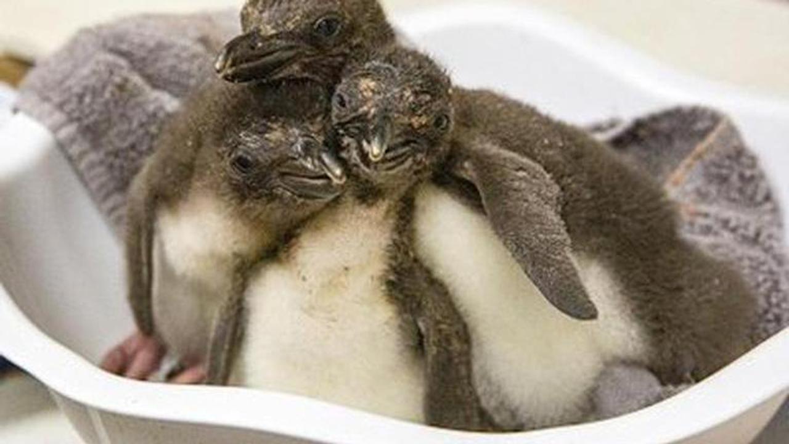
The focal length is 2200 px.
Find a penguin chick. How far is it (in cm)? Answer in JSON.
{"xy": [563, 227], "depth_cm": 116.6}
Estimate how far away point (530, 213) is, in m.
1.15
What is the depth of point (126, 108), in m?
1.46
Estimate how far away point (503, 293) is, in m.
1.21
